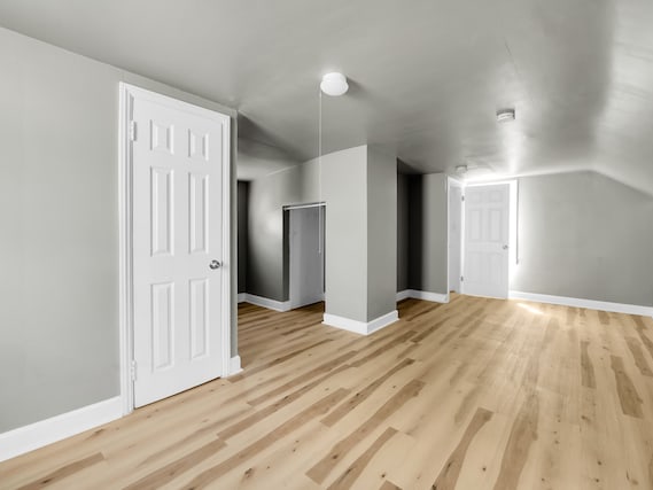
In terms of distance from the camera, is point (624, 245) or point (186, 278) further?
point (624, 245)

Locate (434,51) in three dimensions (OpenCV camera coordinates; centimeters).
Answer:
(63, -114, 173)

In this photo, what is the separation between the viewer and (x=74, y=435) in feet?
6.09

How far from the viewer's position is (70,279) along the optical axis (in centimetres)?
187

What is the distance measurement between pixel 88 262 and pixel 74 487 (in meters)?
1.21

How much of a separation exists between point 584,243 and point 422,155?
11.0 feet

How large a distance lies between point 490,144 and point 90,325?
414 centimetres

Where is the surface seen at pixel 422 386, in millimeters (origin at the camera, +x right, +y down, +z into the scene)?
(803, 1175, 2441)

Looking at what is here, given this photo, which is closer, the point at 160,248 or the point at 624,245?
the point at 160,248

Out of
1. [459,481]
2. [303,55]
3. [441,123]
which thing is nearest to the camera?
[459,481]

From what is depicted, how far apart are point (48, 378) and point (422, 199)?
18.2 feet

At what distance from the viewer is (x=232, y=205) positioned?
267cm

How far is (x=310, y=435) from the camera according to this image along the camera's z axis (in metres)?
1.85

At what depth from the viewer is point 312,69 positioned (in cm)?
197

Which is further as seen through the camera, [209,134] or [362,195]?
[362,195]

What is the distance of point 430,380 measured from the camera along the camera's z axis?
2541 millimetres

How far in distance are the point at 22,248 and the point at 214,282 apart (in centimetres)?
116

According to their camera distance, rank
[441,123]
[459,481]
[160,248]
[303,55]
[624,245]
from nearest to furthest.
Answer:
[459,481] < [303,55] < [160,248] < [441,123] < [624,245]

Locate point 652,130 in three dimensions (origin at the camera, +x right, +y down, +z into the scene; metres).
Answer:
(2.61, -0.92, 2.32)

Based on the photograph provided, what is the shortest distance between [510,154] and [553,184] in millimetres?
2064

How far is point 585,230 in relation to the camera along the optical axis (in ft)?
16.1

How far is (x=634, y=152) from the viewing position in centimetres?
302

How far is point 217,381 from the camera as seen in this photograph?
8.30 feet
